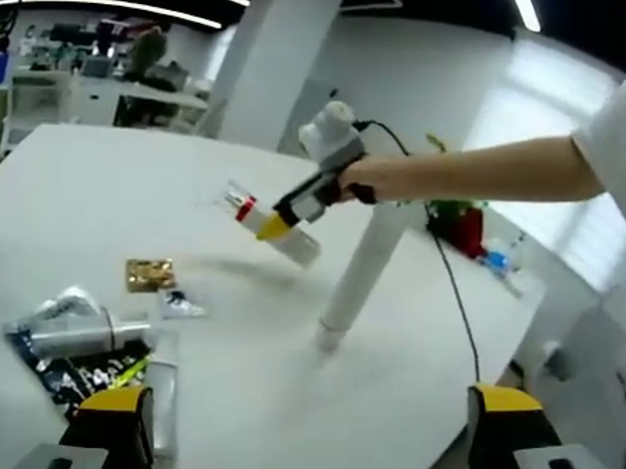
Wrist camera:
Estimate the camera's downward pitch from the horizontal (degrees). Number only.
22
